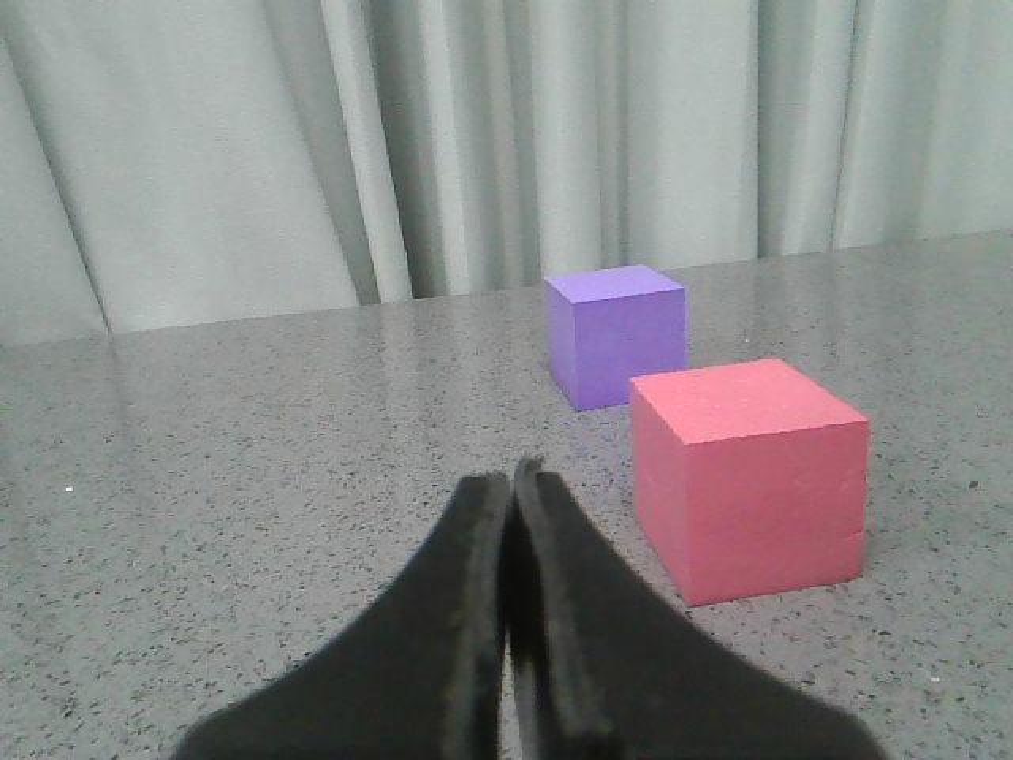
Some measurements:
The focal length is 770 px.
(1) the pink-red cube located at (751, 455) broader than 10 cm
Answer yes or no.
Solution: No
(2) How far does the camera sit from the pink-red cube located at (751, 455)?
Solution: 24.0 cm
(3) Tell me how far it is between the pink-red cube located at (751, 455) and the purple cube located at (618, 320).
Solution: 16.2 cm
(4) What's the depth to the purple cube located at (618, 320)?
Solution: 39.4 cm
